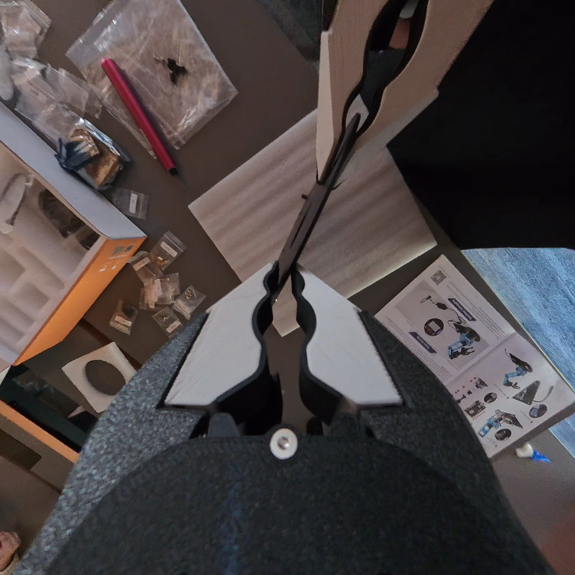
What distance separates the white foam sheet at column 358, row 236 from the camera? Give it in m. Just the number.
0.403
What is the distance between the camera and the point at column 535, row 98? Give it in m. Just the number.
0.225
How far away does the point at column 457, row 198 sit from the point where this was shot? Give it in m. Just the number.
0.352
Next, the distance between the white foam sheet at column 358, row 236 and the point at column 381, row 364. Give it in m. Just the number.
0.358
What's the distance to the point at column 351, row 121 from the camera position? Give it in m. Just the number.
0.127
